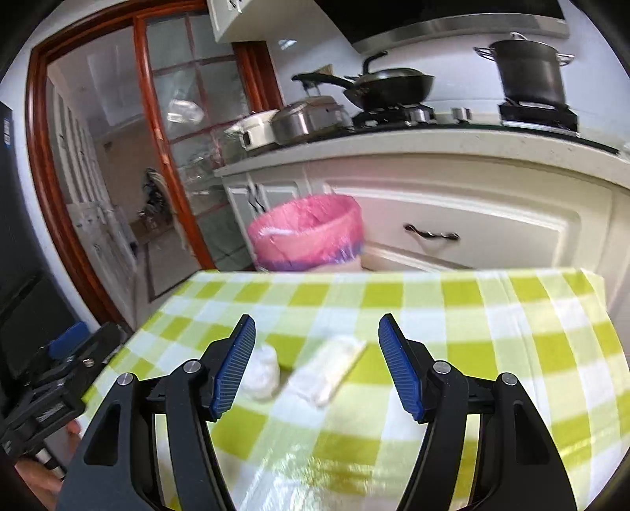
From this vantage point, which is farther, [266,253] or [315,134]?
[315,134]

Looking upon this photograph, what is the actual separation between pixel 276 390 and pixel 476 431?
0.677 feet

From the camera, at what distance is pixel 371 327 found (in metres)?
0.283

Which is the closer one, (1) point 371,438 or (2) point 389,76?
(1) point 371,438

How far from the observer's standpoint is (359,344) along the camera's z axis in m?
0.246

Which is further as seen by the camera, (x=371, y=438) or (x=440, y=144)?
(x=440, y=144)

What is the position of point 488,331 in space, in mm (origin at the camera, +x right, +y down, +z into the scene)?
(196, 82, 219)

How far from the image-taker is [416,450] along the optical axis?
0.467 ft

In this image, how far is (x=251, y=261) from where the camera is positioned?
5.485ft

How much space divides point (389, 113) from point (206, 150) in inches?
45.07

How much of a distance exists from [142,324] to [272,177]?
5.255 ft

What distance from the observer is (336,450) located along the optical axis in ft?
0.533

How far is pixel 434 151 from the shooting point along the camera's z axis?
0.343 metres

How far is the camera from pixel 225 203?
4.747 feet

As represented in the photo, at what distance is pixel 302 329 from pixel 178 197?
123.7cm

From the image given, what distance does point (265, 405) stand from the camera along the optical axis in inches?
8.62

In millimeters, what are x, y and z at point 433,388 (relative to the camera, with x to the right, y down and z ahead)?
(40, 44, 68)

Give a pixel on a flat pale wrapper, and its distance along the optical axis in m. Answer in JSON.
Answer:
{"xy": [329, 372], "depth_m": 0.218}

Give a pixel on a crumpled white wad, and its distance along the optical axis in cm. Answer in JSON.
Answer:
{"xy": [262, 372], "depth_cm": 21.7}
